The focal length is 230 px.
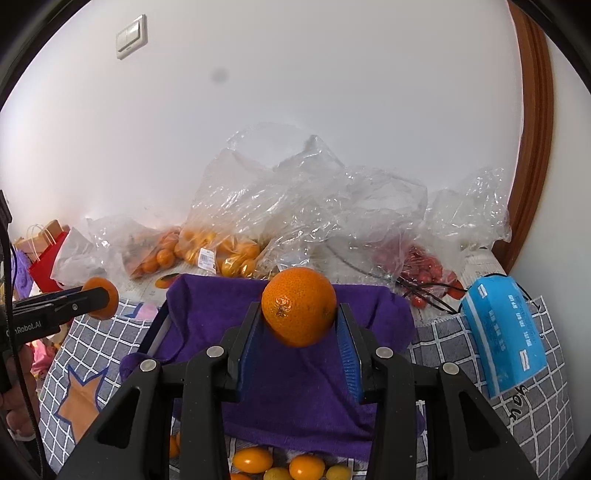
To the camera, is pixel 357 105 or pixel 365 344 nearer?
pixel 365 344

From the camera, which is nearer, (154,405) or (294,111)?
(154,405)

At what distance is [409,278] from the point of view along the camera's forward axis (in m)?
0.309

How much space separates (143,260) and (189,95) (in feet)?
1.101

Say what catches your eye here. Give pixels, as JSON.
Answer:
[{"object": "blue packet", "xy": [504, 332]}, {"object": "grey checked blanket", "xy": [517, 417]}]

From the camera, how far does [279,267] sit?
0.346 meters

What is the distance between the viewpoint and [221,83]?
0.288m

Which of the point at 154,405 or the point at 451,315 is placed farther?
the point at 451,315

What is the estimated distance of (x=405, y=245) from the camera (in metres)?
0.263

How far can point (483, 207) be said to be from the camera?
0.883 ft

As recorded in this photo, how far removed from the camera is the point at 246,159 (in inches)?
11.29

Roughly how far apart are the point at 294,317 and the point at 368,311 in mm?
205

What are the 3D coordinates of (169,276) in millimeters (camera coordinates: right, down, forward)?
(-259, 50, 397)

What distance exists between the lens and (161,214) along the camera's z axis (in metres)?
0.466

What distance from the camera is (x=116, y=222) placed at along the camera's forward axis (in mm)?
316

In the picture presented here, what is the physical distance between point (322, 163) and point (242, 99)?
0.578 ft

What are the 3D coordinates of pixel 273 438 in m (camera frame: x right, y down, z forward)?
(-0.025, 0.174, 0.158)

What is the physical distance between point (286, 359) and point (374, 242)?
179 millimetres
